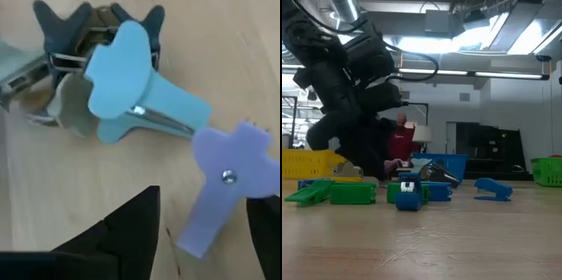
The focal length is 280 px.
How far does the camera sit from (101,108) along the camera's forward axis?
0.333ft

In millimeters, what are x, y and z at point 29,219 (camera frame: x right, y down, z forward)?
(-52, 38, 140)

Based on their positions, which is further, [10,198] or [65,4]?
[65,4]

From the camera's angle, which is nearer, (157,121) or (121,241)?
(121,241)

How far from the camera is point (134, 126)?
5.29 inches

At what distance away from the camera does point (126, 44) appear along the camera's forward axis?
10.3 cm

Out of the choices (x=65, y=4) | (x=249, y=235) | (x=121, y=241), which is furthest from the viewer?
(x=65, y=4)

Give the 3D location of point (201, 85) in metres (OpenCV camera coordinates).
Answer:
(0.031, -0.027, 0.137)

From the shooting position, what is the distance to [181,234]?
4.61 inches

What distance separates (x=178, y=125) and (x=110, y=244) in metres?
0.066

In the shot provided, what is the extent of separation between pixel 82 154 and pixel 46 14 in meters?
0.063

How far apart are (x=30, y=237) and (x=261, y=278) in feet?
0.345

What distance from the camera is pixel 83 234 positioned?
6.8 centimetres

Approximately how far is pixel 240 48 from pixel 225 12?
0.023 meters

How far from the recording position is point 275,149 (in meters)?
0.119

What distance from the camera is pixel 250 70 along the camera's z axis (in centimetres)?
13.3

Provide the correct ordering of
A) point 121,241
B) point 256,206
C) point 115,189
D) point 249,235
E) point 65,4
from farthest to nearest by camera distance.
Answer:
point 65,4, point 115,189, point 249,235, point 256,206, point 121,241

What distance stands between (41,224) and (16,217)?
0.014 metres

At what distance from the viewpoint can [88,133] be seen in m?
0.144

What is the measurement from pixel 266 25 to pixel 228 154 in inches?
3.52

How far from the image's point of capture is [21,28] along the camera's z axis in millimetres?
177

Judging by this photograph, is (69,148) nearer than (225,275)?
No

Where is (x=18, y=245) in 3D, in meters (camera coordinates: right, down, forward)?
(-0.056, 0.050, 0.138)
